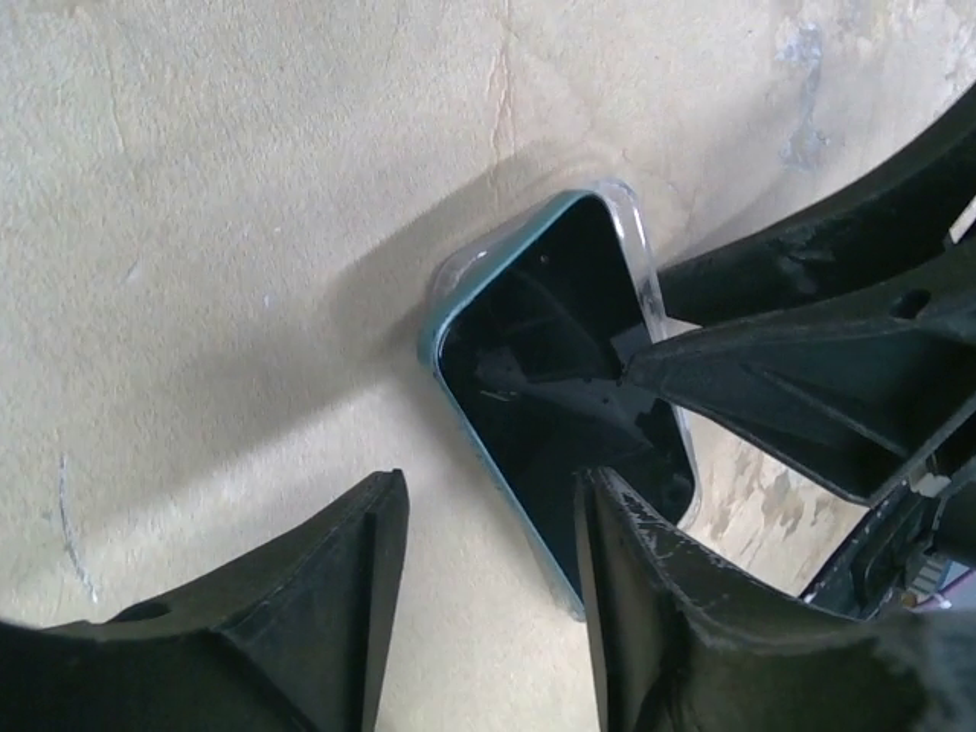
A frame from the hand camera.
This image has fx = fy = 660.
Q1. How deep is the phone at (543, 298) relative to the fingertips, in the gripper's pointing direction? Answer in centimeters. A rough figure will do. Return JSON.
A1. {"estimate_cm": 6}

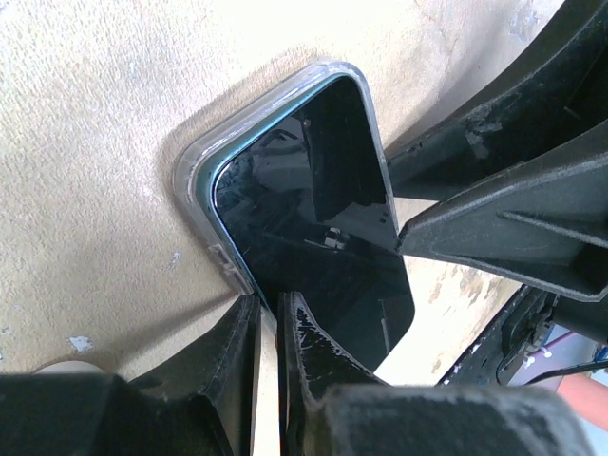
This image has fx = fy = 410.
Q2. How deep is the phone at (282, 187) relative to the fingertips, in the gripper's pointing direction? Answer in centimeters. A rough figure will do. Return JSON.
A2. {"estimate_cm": 2}

